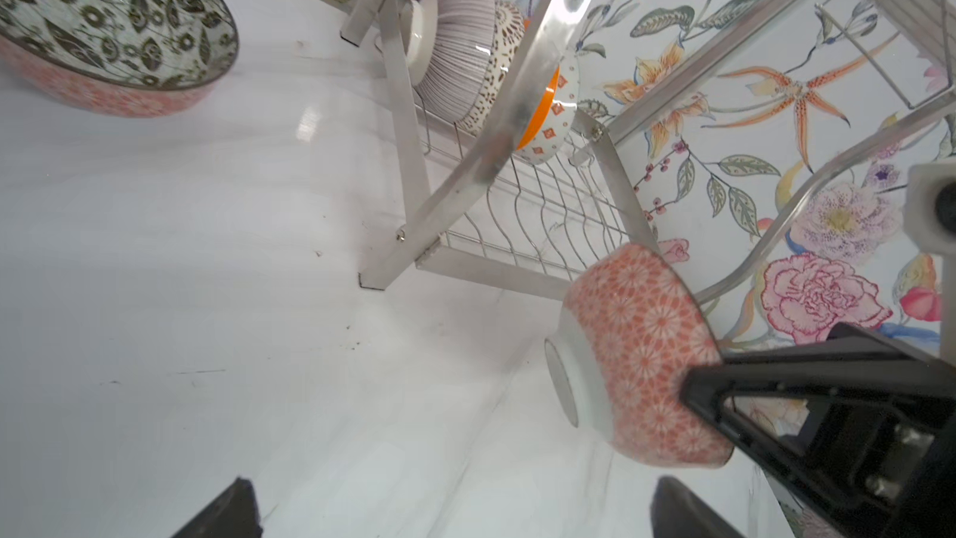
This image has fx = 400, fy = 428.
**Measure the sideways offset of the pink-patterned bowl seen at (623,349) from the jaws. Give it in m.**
The left/right gap between the gripper fingers and the pink-patterned bowl seen at (623,349) measures 0.077m right.

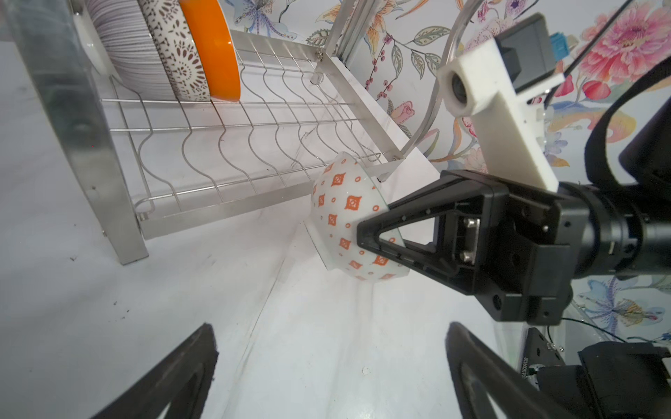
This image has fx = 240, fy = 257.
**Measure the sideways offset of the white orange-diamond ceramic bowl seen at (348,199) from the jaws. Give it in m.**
The left/right gap between the gripper fingers and the white orange-diamond ceramic bowl seen at (348,199) measures 0.013m right.

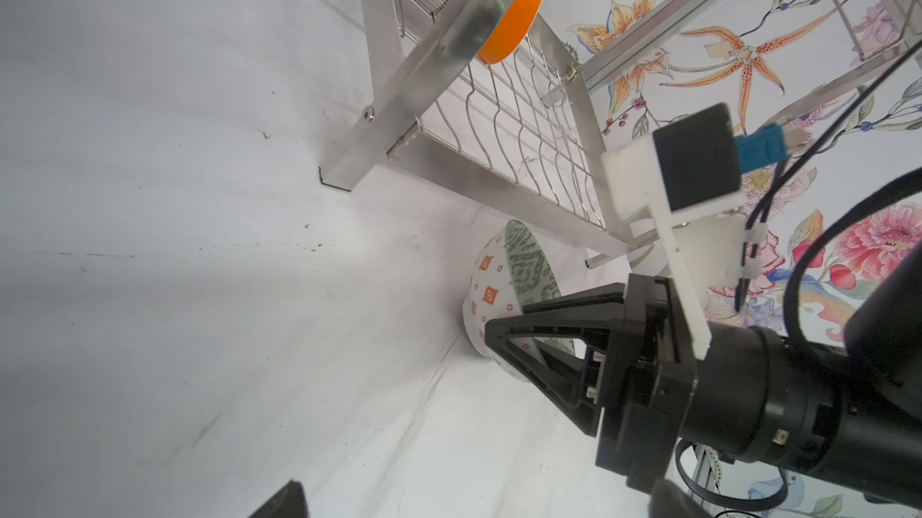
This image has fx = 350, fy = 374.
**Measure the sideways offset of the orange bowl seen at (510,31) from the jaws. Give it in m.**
The left/right gap between the gripper fingers and the orange bowl seen at (510,31) measures 0.031m right.

